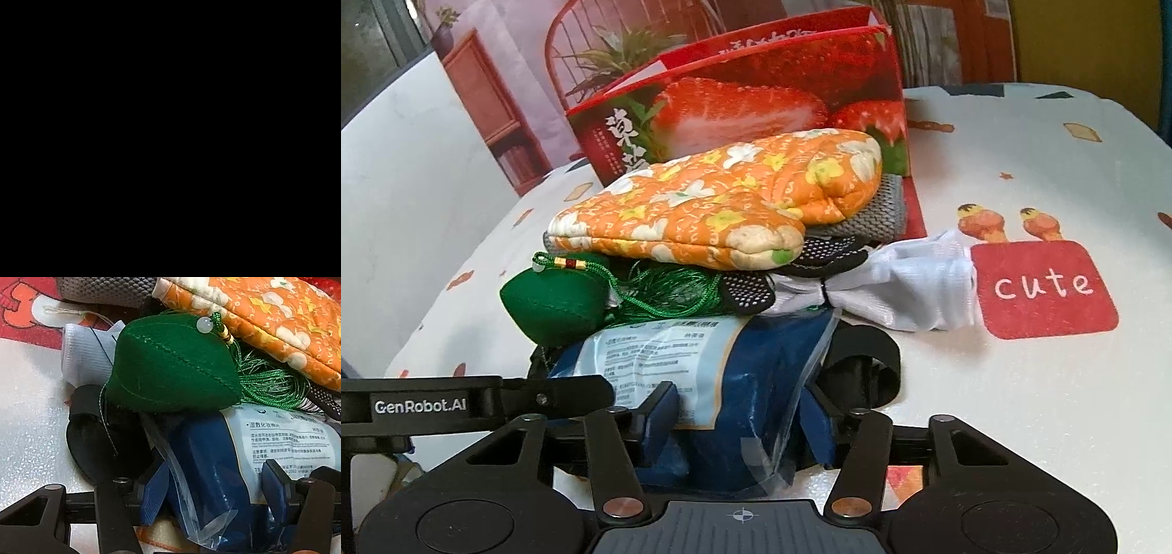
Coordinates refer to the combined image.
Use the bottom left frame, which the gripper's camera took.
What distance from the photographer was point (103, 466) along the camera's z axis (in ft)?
0.523

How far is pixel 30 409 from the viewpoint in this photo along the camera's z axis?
172 mm

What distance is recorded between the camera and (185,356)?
135 millimetres

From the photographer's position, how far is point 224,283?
0.185m

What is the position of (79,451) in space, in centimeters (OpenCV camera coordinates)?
(-4.9, 2.0, 16.0)

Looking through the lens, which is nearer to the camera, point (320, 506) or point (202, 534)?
point (320, 506)

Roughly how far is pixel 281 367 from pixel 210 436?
8.4 centimetres

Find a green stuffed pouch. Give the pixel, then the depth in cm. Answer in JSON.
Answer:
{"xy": [170, 370], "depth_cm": 13.5}

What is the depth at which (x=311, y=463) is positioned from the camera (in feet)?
0.491

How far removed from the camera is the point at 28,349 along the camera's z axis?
0.193m

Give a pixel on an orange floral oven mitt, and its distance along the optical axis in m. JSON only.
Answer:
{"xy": [261, 308], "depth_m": 0.188}

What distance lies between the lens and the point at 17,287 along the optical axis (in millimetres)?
217

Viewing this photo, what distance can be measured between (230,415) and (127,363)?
0.057 meters

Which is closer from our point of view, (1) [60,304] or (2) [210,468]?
(2) [210,468]

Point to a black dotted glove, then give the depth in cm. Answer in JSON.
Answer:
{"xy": [333, 404], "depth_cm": 19.6}

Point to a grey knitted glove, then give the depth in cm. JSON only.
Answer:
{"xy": [103, 279], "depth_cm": 20.0}

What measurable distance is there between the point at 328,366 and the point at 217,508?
0.125 meters

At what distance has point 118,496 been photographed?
0.095 m

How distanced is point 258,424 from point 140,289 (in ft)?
0.412

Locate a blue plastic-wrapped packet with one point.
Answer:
[261, 458]

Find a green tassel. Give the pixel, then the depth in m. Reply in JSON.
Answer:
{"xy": [270, 382], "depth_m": 0.184}

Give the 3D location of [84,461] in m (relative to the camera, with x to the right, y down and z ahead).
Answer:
(-0.046, 0.024, 0.159)
